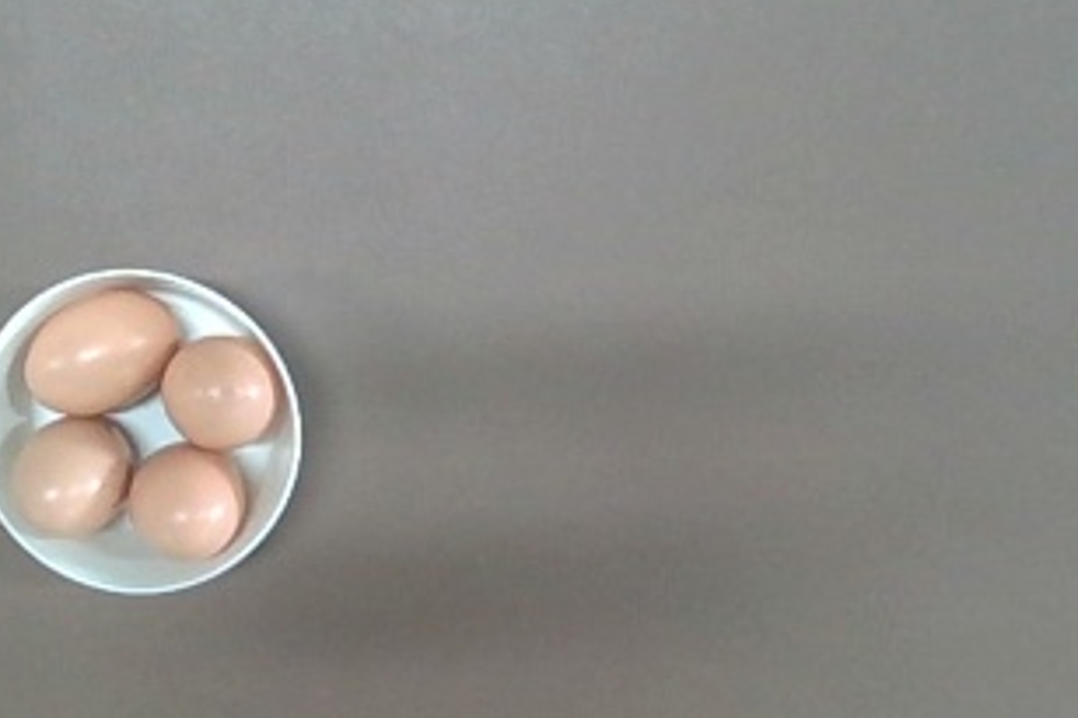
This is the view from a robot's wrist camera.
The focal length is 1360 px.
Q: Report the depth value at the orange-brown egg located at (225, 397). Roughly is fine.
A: About 48 centimeters.
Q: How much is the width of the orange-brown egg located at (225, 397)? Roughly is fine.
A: About 4 centimeters.
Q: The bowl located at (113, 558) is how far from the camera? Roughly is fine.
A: Somewhere near 50 centimeters.
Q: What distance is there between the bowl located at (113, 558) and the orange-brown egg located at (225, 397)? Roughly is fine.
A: Best guess: 8 centimeters.
